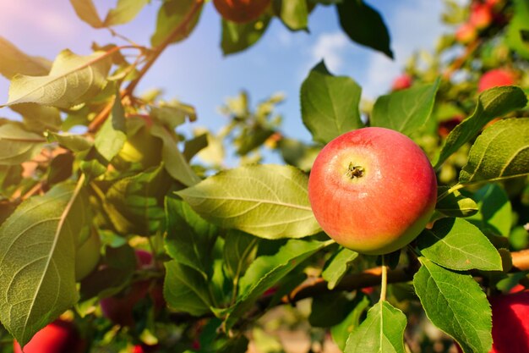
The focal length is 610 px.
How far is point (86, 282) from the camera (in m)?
0.486
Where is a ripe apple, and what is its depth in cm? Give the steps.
Pixel: (373, 190)
Endpoints: (312, 169), (432, 212)
Apparent size = sqrt((432 - 312)**2 + (212 - 169)**2) = 127 px
True size ~ 6.8 cm
Distance from the camera = focal length * true size / apparent size = 610 * 6.8 / 127 = 32.7 cm
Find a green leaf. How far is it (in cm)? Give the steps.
Pixel: (256, 201)
Endpoints: (178, 191), (310, 208)
Apparent size = sqrt((310 - 178)**2 + (208 - 191)**2) = 133 px
True size ~ 8.3 cm
Distance from the camera = focal length * true size / apparent size = 610 * 8.3 / 133 = 38.1 cm
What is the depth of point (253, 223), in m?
0.380
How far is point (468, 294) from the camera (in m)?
0.323
